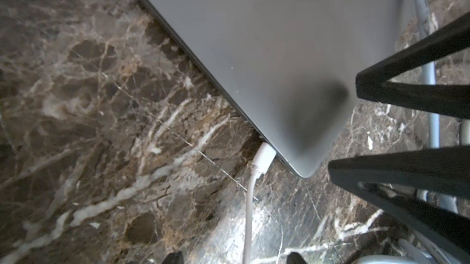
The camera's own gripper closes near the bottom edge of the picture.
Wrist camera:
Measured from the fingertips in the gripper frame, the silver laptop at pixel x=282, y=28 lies three centimetres right, nine centimetres up and eight centimetres forward.
